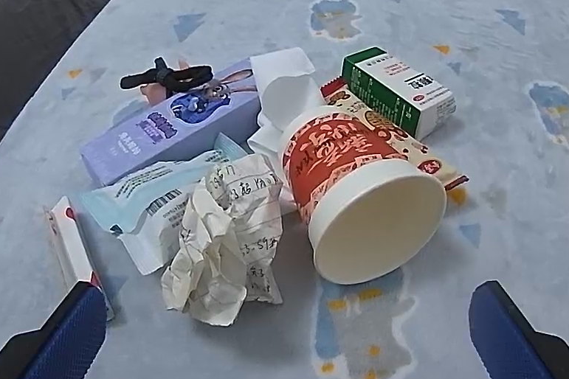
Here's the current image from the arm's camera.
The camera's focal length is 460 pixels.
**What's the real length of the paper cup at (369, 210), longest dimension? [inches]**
~3.5 in

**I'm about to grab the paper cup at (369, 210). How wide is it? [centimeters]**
~6.1 cm

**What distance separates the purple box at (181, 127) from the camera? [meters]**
~0.279 m

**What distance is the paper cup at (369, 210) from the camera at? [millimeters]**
~204 mm

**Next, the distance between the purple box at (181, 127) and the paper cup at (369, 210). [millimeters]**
~136 mm

